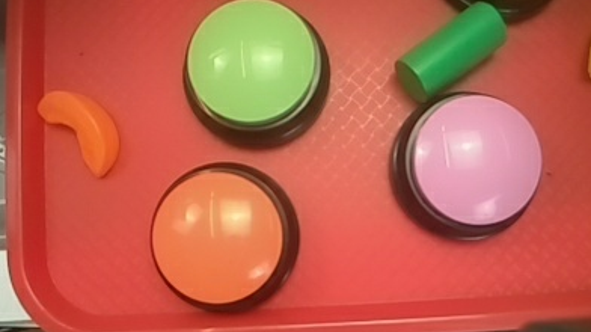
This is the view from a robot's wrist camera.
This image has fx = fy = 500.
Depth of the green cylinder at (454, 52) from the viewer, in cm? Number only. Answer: 28.0
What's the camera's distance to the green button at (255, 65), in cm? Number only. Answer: 27.5
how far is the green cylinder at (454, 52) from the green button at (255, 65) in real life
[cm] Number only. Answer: 11.3
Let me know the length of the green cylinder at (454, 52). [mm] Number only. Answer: 67
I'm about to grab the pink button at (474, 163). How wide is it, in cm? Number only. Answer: 7.4
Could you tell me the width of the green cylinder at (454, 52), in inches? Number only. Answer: 1.2
